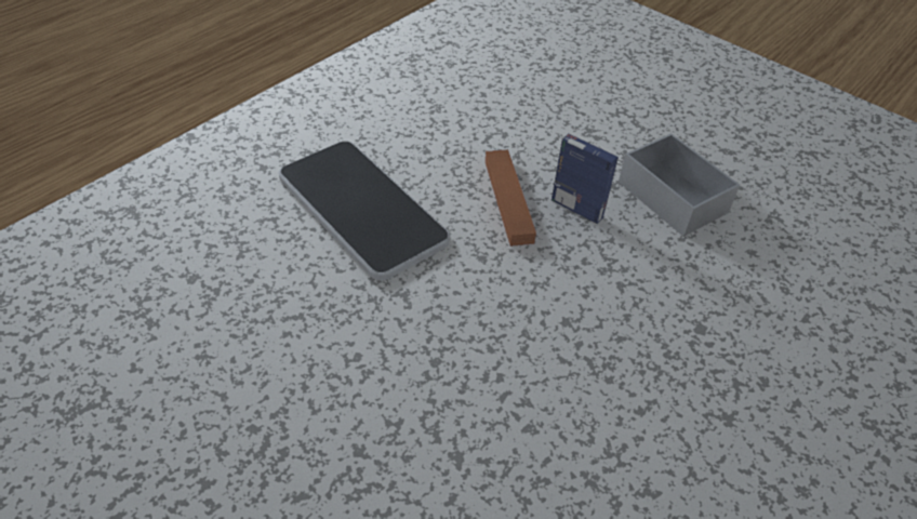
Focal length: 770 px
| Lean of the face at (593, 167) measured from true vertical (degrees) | 0 |
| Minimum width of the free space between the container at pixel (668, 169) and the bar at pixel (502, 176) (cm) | 8.8 |
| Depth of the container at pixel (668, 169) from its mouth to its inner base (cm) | 2.9 |
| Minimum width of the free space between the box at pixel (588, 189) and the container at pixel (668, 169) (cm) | 4.1 |
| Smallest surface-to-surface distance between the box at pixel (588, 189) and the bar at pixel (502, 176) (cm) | 2.5 |
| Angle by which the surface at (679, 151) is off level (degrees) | 90 |
